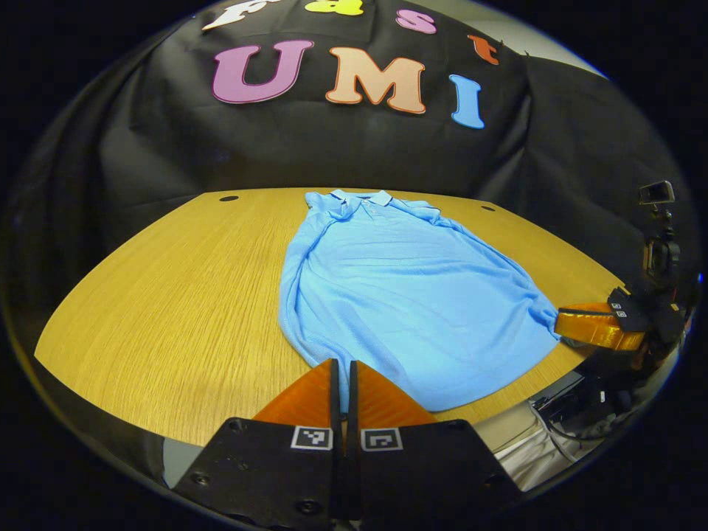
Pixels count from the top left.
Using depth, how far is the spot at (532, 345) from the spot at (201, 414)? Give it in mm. 284 mm
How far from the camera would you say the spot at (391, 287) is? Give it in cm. 24.4 cm
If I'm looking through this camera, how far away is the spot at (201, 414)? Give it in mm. 99 mm
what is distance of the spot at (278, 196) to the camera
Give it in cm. 56.9 cm
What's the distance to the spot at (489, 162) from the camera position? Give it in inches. 28.6 in
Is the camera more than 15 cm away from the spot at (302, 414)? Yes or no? no
